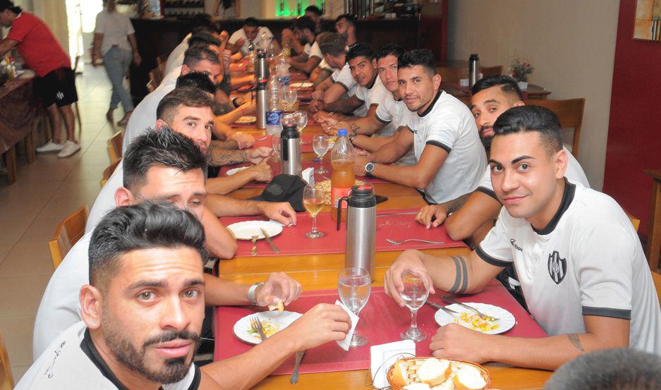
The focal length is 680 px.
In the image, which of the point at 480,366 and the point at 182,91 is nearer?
the point at 480,366

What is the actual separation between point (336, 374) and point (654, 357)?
1.06m

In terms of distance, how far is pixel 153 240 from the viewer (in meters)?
1.23

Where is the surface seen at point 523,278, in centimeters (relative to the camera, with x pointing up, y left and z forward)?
(-26, -59, 210)

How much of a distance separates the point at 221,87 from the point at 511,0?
3516 millimetres

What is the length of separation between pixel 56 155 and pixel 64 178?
103cm

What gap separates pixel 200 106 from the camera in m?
3.08

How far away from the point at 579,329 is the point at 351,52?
12.0 ft

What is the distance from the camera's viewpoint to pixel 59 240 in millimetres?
2299

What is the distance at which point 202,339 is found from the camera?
2604mm

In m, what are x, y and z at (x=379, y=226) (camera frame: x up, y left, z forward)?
(-0.13, -0.20, 2.77)

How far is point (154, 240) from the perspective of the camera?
123 cm

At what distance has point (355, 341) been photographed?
182 cm

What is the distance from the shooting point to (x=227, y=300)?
2.08 meters

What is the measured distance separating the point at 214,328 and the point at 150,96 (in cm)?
267

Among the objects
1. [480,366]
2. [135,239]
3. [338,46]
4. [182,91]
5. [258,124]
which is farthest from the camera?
[338,46]

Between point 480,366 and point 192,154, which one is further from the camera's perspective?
point 192,154

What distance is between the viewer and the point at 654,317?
6.59 feet

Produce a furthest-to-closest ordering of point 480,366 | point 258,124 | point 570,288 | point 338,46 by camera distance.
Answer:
point 338,46 > point 258,124 > point 570,288 > point 480,366

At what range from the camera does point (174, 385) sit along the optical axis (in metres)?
1.44

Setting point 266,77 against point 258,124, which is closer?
point 258,124

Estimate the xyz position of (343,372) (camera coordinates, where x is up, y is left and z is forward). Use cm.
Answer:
(-44, -3, 168)

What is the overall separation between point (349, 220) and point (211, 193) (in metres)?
1.17
